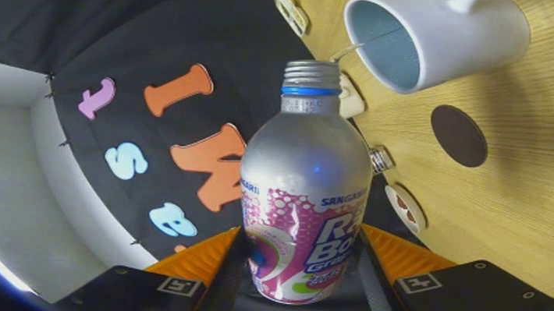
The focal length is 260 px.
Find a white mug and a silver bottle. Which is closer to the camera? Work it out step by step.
White mug: at (450, 27), depth ≈ 7.2 cm
Silver bottle: at (304, 162), depth ≈ 9.7 cm
Depths: 7.2 < 9.7
Answer: white mug
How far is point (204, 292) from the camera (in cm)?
7.4
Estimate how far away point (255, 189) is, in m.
0.105
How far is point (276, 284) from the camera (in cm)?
11.9
